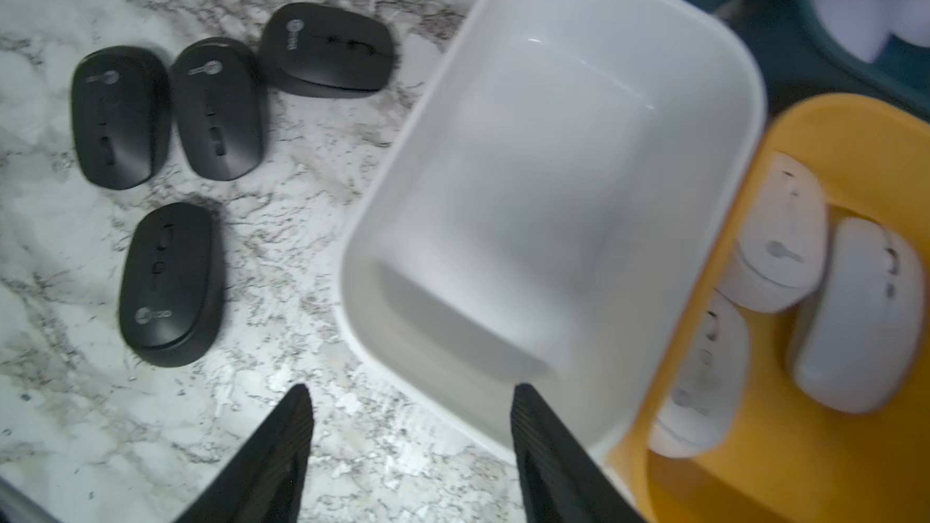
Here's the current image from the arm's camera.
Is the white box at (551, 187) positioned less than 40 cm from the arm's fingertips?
yep
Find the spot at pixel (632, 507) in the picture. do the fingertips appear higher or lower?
higher
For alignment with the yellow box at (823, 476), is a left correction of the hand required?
nope
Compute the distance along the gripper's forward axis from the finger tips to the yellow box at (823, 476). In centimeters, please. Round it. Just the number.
7
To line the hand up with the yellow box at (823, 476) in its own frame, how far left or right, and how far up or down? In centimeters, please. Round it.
right by 25 / down by 15
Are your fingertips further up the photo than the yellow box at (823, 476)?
yep
